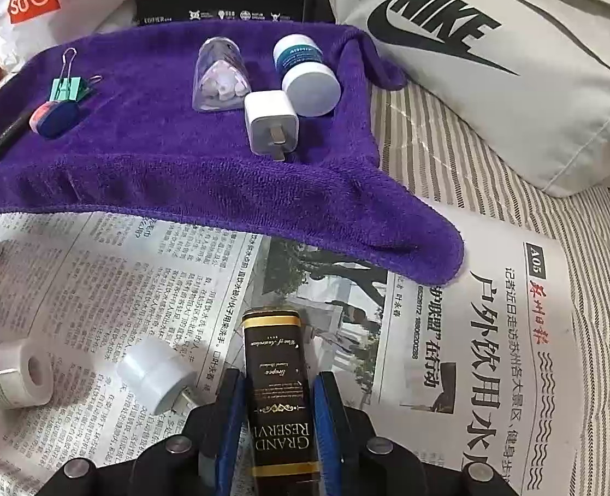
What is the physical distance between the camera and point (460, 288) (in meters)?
0.149

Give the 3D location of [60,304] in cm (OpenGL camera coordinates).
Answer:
(-11.7, -2.3, -12.8)

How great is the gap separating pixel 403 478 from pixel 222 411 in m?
0.053

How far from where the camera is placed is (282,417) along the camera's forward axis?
0.338ft

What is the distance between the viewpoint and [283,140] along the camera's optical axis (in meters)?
0.166

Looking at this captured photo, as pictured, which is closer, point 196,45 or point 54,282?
point 54,282

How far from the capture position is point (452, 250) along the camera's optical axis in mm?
140

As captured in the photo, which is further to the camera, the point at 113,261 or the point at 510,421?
the point at 113,261

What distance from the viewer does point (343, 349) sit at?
130 mm

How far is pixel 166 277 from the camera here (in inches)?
5.59

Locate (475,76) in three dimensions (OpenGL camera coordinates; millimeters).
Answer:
(128, 133, -205)

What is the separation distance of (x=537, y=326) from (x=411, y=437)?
0.090m

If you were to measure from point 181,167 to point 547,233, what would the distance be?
225mm

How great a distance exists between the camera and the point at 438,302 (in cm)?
14.5

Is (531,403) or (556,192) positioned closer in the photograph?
(531,403)

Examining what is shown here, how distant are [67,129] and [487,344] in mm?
303

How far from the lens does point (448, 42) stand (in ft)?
0.681

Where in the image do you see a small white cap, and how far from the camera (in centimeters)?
[157, 373], 10.1 centimeters

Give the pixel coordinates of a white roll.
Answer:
[10, 373]
